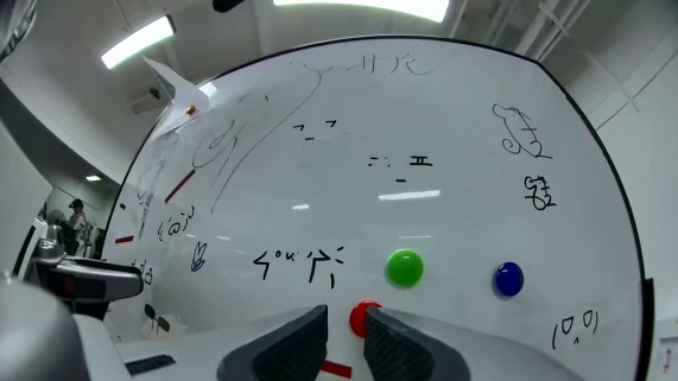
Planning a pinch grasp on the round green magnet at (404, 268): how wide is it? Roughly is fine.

1 inch

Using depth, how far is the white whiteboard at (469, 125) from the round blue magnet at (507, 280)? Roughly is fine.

7 inches

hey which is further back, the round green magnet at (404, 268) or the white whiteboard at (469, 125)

the white whiteboard

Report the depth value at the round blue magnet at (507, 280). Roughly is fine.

5 inches

